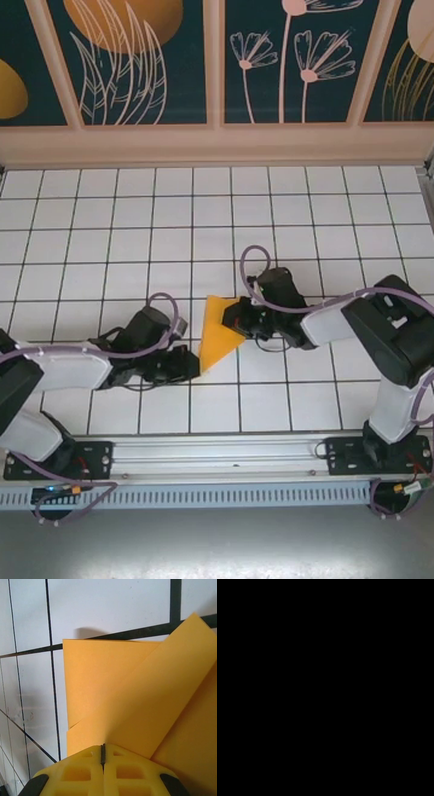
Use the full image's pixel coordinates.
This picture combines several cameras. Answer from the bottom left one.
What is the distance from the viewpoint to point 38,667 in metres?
0.16

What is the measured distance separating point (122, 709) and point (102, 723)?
0.057ft

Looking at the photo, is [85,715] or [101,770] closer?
[101,770]

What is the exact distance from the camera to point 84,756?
3.00 inches

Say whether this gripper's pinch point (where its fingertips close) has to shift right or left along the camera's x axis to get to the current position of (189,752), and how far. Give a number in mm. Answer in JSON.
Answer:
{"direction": "right", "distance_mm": 31}

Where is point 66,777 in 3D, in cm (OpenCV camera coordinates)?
(-1.6, 3.4, 6.6)

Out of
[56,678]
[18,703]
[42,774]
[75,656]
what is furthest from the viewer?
[18,703]

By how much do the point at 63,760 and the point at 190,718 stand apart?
5.2 cm

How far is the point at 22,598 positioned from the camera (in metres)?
0.17

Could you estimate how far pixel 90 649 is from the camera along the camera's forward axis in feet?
0.30

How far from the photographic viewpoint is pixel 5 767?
38.6 centimetres

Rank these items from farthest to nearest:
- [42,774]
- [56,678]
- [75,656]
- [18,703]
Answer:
1. [18,703]
2. [56,678]
3. [75,656]
4. [42,774]

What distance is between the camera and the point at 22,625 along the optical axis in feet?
0.59

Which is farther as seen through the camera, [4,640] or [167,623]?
[4,640]

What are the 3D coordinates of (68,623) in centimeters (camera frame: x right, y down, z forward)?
(-2.5, -4.1, 11.3)

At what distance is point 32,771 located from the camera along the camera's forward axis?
0.22 meters

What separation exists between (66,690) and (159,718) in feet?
0.22

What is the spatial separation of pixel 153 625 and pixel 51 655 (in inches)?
3.65

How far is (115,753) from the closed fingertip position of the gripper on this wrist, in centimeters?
1.5

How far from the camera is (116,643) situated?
8.0 centimetres

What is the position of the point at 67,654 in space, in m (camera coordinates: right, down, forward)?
(-0.025, -0.020, 0.107)

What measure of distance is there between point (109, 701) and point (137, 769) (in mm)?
33

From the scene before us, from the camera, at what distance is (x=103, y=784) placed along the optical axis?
0.188 ft

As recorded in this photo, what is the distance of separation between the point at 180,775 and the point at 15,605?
0.21 meters

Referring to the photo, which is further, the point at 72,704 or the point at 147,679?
the point at 72,704

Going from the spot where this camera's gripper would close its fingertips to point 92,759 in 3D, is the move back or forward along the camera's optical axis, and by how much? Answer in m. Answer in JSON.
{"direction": "back", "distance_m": 0.019}

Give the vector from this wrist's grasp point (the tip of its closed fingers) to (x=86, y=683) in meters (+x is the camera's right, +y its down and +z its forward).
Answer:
(-0.010, -0.038, 0.007)
